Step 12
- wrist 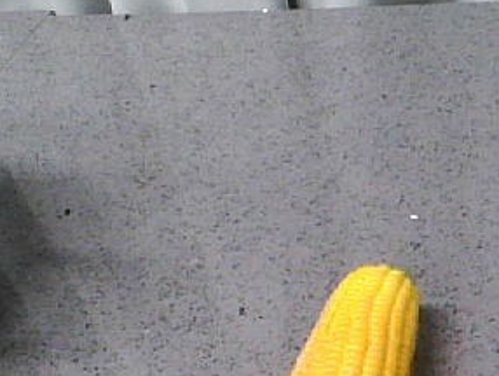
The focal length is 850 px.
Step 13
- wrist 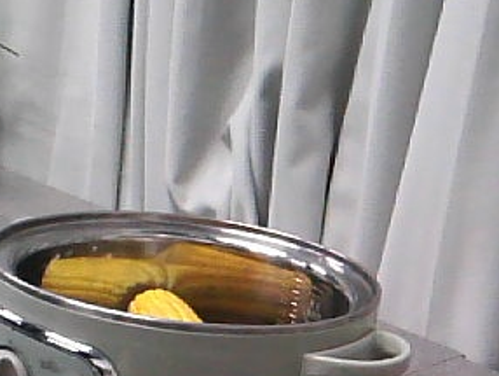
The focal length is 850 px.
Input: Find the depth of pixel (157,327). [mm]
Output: 413 mm
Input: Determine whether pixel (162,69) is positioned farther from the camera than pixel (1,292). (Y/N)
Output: Y
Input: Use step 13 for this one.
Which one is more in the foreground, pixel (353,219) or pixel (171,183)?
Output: Pixel (353,219)
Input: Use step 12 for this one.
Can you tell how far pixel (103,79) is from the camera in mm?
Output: 642 mm
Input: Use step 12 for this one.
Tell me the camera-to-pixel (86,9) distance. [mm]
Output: 752 mm
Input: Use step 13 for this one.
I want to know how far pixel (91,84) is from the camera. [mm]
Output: 1258 mm
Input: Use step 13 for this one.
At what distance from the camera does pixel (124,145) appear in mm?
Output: 1247 mm
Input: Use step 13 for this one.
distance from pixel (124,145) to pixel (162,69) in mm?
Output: 164 mm
